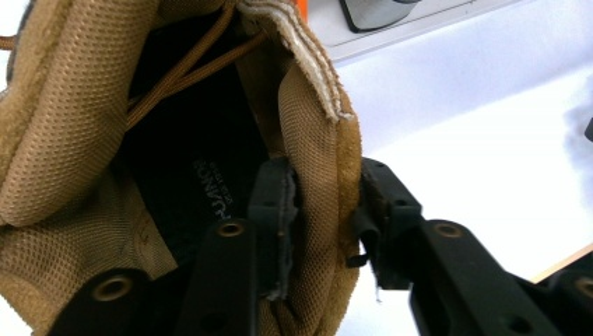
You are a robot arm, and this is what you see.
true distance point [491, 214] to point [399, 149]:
4.3 in
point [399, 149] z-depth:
9.6 in
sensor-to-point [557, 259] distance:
11.2 in
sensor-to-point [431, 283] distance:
2.5 in
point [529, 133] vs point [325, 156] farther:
Point [529, 133]
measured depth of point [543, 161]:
10.8 in
